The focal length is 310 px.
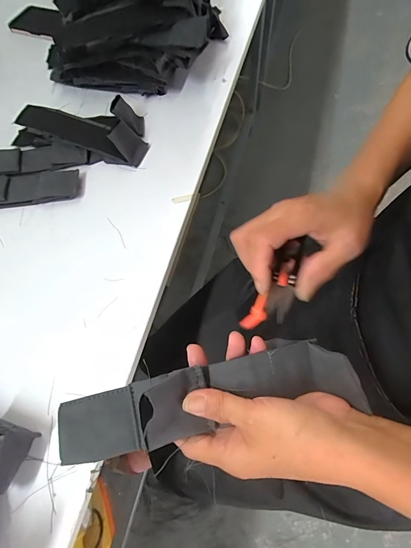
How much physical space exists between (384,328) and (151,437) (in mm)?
253

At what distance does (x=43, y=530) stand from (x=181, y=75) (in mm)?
606

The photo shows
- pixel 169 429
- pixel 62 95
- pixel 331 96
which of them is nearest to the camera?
pixel 169 429

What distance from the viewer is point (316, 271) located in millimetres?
230

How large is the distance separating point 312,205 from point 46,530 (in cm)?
35.8

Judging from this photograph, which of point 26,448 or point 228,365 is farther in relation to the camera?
point 26,448

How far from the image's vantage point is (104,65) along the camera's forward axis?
0.501 m

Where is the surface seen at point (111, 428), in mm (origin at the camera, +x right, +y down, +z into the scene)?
(-68, 112, 227)

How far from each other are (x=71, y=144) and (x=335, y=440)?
1.588 feet

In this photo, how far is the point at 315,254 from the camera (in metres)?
0.234

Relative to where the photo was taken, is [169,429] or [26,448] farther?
[26,448]

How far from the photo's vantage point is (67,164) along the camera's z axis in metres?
0.455

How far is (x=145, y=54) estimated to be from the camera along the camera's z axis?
475 mm

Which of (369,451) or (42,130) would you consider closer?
(369,451)

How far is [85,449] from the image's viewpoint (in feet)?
0.713

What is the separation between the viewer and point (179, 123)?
0.490 m

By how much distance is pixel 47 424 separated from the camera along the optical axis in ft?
1.031

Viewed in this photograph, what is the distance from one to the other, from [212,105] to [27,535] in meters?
0.574

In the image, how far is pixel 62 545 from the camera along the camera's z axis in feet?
0.891

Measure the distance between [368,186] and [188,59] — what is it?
361mm

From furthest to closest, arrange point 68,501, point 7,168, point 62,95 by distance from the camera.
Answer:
point 62,95 → point 7,168 → point 68,501

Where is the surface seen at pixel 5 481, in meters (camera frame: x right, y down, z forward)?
(-0.172, 0.178, 0.269)

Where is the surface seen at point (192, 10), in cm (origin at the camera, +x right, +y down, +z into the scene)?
(-1.9, -37.9, 44.9)
